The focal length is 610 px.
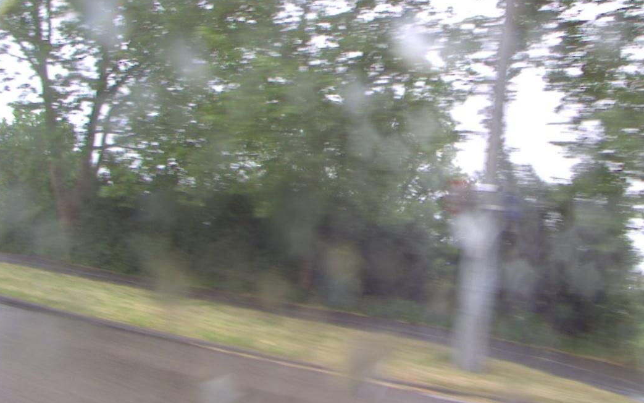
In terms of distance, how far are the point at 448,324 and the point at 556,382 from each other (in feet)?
21.3

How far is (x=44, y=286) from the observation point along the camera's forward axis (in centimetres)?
1502

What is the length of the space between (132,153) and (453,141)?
12710 millimetres

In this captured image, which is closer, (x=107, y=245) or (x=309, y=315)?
(x=309, y=315)

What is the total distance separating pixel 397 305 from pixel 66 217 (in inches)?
571

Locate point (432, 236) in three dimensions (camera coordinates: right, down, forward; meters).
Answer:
(3.70, 1.11, 20.12)

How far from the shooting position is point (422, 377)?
8987 mm

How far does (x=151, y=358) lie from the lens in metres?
8.50

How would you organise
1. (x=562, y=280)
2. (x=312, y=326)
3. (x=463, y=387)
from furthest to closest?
(x=562, y=280) → (x=312, y=326) → (x=463, y=387)

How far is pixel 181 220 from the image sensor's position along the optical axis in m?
22.6

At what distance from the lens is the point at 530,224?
1752 centimetres

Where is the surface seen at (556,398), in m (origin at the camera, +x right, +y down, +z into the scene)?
(3.51, 2.84, 8.59)

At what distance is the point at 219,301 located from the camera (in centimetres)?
1727

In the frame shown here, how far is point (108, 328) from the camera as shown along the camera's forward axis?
1076 centimetres

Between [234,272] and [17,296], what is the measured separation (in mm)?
8539

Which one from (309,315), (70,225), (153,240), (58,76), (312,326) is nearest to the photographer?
(312,326)

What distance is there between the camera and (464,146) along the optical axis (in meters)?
13.2

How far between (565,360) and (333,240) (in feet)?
29.8

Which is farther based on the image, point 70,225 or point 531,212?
point 70,225

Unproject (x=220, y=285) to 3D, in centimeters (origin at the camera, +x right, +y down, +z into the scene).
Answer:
(-326, 265, 2032)

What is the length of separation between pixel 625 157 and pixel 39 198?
24.7m

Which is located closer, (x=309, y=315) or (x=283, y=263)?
(x=309, y=315)

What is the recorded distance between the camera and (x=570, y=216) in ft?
57.2
